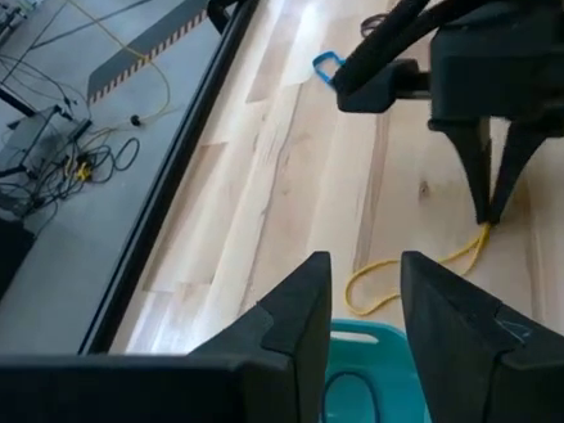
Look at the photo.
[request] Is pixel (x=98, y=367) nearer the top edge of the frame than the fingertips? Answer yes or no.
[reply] No.
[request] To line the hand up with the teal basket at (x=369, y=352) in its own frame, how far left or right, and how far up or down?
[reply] It's 1.3 cm to the right and 11.4 cm down in the gripper's frame.
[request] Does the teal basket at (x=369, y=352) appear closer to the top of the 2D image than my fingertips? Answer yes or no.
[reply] No.
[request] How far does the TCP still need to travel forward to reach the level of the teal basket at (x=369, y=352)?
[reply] 10.1 cm more.
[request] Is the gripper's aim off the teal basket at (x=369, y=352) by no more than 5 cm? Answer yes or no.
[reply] no
